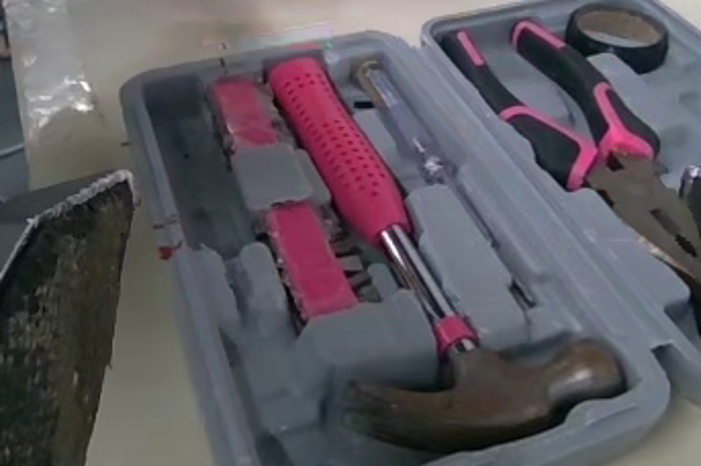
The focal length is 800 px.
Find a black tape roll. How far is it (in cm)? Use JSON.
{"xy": [616, 29], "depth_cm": 35.0}
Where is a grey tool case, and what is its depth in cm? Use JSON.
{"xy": [540, 264], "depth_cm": 24.4}
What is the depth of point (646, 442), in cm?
22.1
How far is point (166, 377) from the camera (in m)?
0.237
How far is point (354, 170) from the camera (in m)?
0.275
